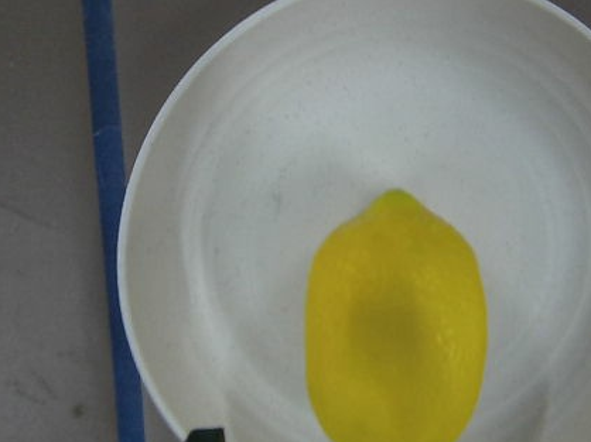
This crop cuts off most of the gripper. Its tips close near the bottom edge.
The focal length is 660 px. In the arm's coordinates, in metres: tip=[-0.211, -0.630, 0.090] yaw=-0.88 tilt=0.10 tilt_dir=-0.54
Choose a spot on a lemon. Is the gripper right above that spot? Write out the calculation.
Lemon: pixel (396, 338)
Where the gripper would land: (404, 394)
Error right in the image ≈ -0.002 m
Error up in the image ≈ 0.016 m
Image right, in the arm's axes = (cos(yaw), sin(yaw)) = (cos(-0.88), sin(-0.88)) = (0.637, -0.771)
Image up, in the arm's axes = (-sin(yaw), cos(yaw)) = (0.771, 0.637)
Move = error right × image right + error up × image up = -0.002 × (0.637, -0.771) + 0.016 × (0.771, 0.637) = (0.011, 0.012) m
Goal = tip + move = (-0.211, -0.630) + (0.011, 0.012) = (-0.200, -0.618) m
Length of the move = √(0.011² + 0.012²) = 0.016 m
Lined up (within 0.02 m)? 0.016 < 0.02, so yes
